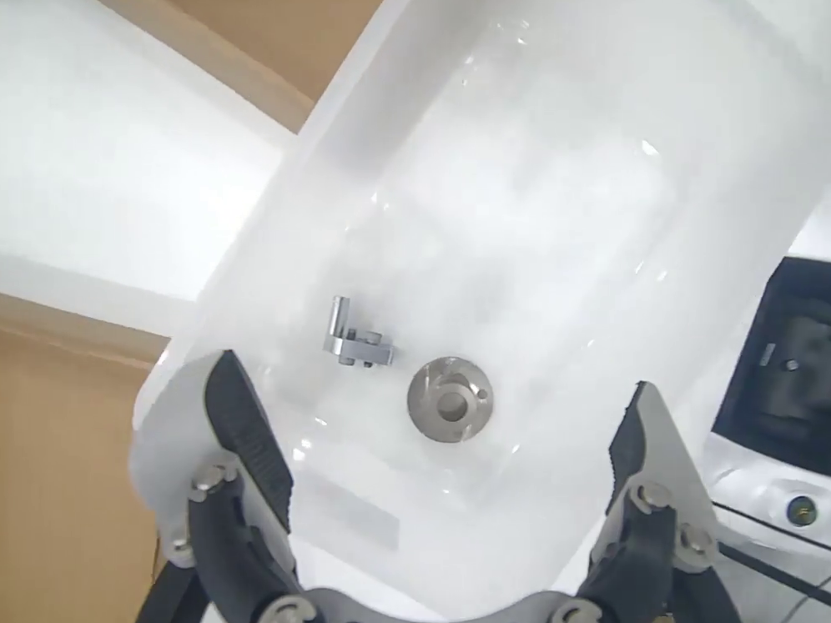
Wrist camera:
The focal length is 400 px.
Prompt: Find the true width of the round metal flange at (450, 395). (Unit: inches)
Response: 2.2

